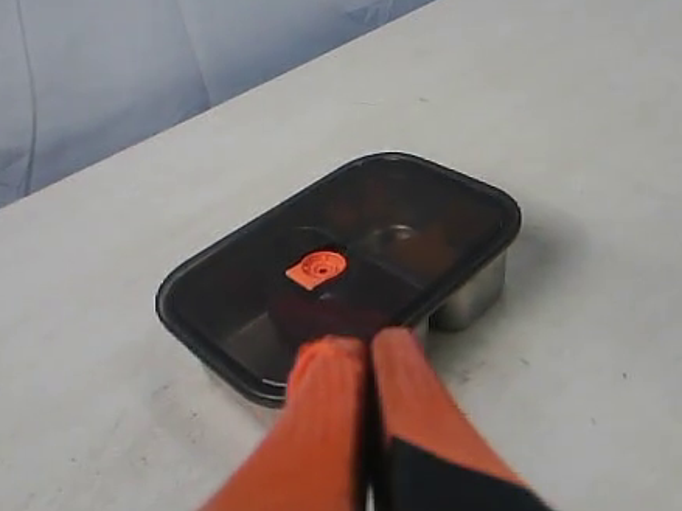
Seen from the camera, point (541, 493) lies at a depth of 42.1 cm.
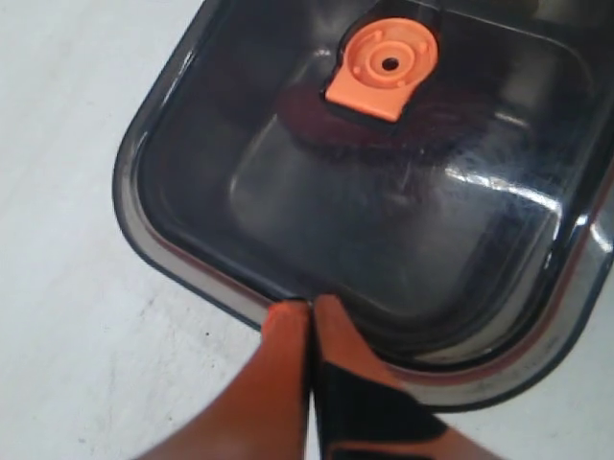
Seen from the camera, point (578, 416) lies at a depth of 17.4 cm.
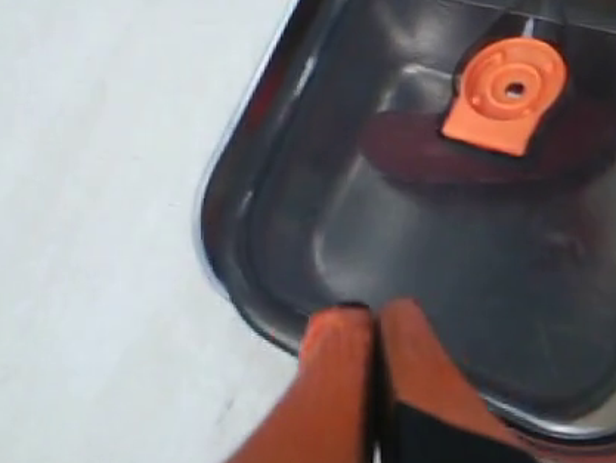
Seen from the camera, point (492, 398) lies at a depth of 19.7 cm.
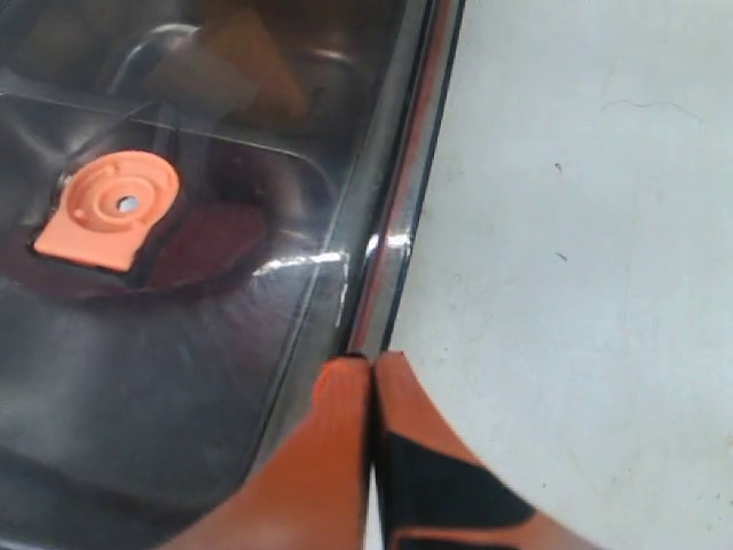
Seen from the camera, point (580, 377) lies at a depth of 19.4 cm.
